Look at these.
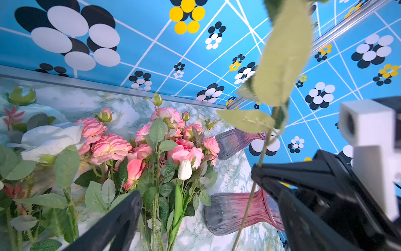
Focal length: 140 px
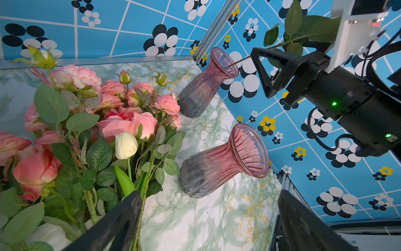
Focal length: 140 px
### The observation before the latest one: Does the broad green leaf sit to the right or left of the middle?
Left

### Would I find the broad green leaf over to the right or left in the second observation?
Left

